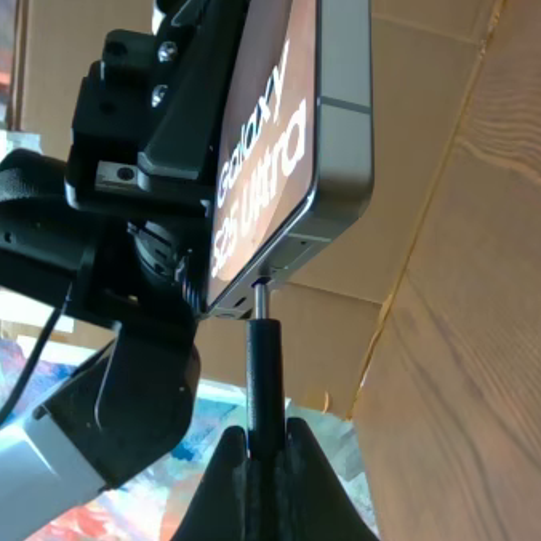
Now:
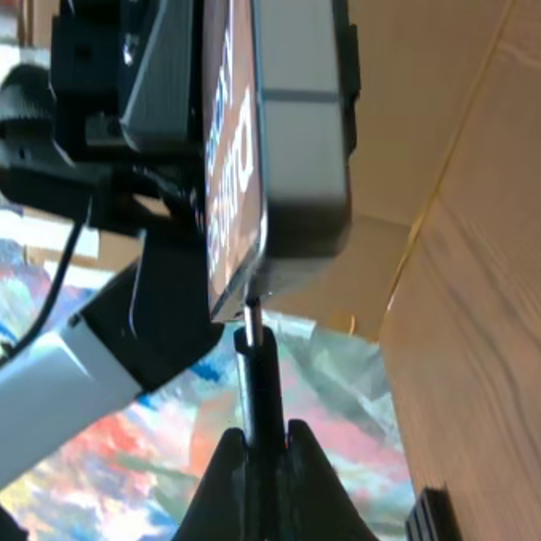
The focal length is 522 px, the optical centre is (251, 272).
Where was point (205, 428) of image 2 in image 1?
[176, 509]
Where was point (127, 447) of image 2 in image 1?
[93, 532]
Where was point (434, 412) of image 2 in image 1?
[407, 493]
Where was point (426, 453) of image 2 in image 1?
[401, 539]
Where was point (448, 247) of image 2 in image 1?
[417, 326]
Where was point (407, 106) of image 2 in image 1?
[374, 192]
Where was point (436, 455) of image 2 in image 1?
out of view
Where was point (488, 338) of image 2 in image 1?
[457, 418]
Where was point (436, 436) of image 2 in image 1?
[410, 518]
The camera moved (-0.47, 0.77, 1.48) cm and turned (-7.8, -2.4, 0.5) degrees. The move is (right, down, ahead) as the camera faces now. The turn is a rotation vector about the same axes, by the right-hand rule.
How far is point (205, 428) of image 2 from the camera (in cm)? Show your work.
In image 1: (176, 509)
Lens distortion: small
With the camera's turn undone = (176, 509) rotated by (7.8, 2.4, -0.5) degrees = (203, 427)
Parallax in x = 203 - 205 = -2 px, too small to triangulate
Estimated depth ~ 101.2 cm
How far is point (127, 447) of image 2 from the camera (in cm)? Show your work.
In image 1: (93, 532)
Lens distortion: small
With the camera's turn undone = (93, 532) rotated by (7.8, 2.4, -0.5) degrees = (126, 447)
Parallax in x = 126 - 127 = -1 px, too small to triangulate
Estimated depth ~ 105.7 cm
